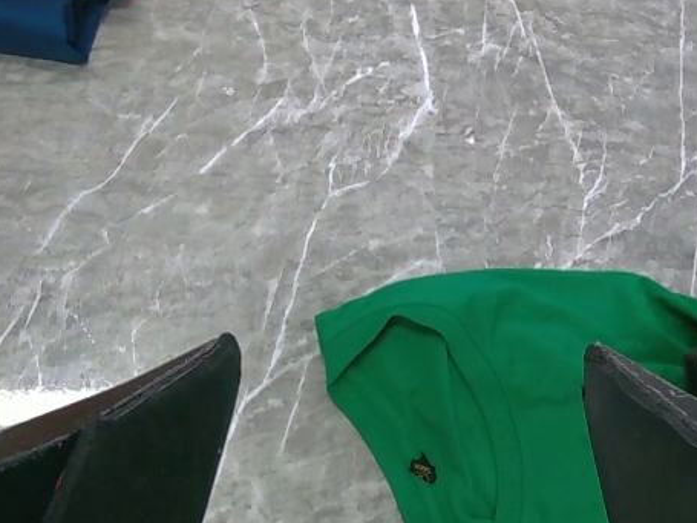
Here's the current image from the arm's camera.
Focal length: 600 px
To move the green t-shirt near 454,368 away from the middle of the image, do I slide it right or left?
Right.

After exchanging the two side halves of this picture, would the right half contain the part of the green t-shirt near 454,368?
No.

